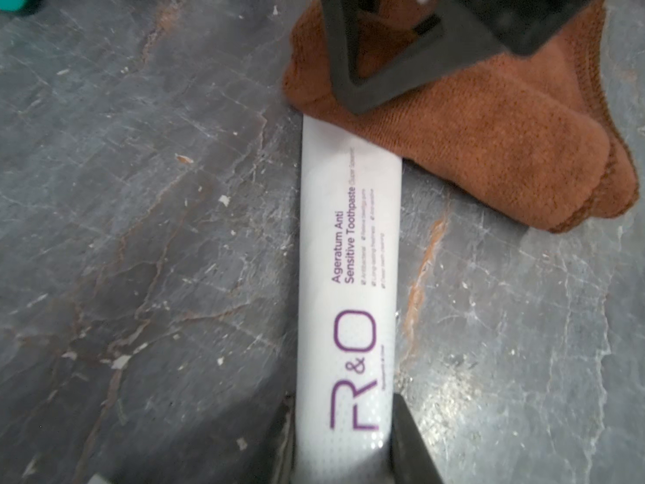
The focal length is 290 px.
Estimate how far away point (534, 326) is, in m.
0.122
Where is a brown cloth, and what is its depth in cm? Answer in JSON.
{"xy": [509, 127], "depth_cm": 11.0}
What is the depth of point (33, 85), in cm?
12.2
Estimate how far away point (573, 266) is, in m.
0.135
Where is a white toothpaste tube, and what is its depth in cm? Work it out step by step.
Position in the image: (350, 212)
Opposite edges: (298, 318), (394, 320)
Apparent size = √((394 - 298)² + (320 - 318)²) = 96 px
Real size ≈ 3.2 cm
Depth = focal length × real size / apparent size = 290 × 3.2 / 96 = 9.7 cm
